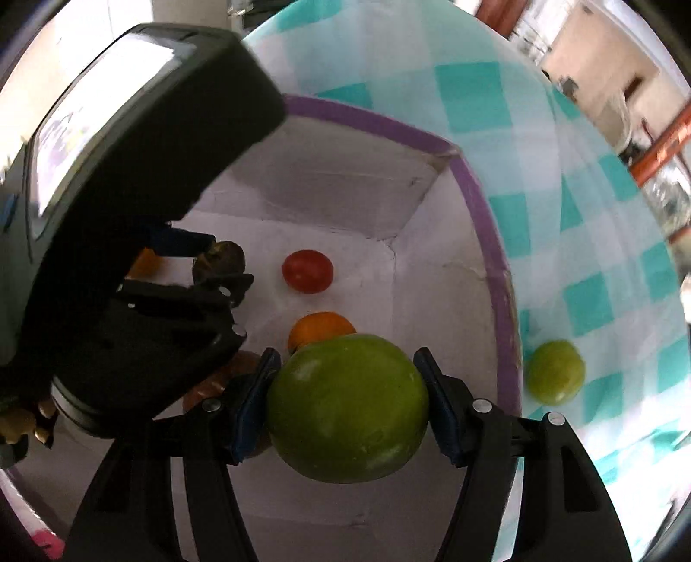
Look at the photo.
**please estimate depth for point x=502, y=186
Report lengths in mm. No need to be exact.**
Along the camera's viewing axis, point x=502, y=186 is 182 mm out.

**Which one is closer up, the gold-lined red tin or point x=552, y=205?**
No gold-lined red tin in view, so I can't say.

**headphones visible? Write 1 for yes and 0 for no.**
0

